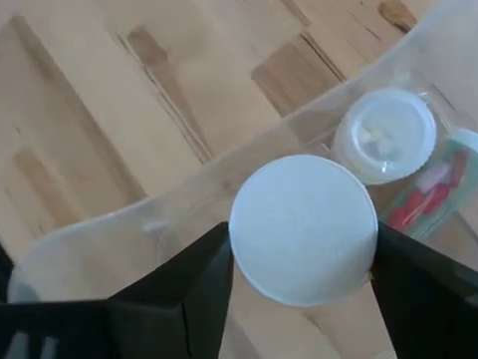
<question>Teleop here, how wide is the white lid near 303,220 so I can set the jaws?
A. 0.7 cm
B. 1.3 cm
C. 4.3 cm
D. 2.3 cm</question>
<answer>C</answer>
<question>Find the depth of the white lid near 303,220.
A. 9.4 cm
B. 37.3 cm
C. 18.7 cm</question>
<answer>A</answer>
